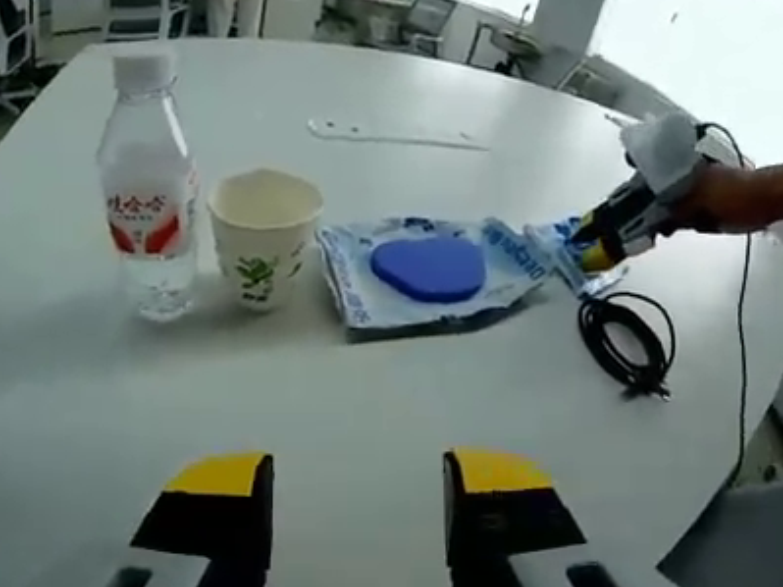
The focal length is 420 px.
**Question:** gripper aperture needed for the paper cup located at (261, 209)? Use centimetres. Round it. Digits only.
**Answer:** 6

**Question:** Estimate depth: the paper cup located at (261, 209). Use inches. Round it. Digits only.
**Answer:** 11

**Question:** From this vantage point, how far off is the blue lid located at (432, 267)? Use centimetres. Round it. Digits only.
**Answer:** 34

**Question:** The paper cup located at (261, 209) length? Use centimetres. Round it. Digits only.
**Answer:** 9

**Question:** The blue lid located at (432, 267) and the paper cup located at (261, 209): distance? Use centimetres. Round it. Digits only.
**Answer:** 15

